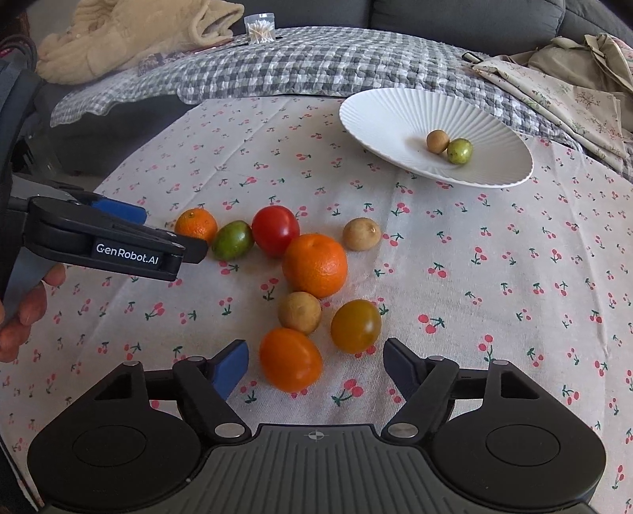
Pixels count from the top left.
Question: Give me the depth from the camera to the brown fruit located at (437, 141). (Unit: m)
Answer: Approximately 0.278m.

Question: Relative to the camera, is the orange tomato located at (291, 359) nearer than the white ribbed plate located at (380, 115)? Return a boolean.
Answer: True

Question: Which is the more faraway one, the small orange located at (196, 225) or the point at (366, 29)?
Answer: The point at (366, 29).

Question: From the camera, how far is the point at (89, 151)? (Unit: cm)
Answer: Approximately 81.9cm.

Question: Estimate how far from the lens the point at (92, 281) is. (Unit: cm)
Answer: Approximately 22.8cm.

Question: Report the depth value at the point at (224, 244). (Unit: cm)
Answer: Approximately 21.7cm.

